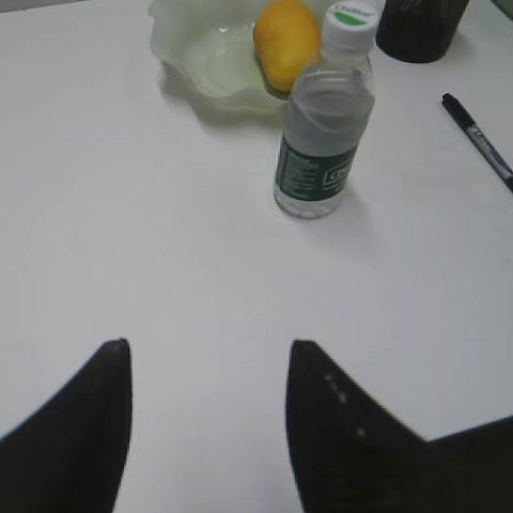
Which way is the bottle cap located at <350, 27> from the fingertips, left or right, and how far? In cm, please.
right by 8.5cm
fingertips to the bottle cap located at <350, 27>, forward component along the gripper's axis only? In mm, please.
234mm
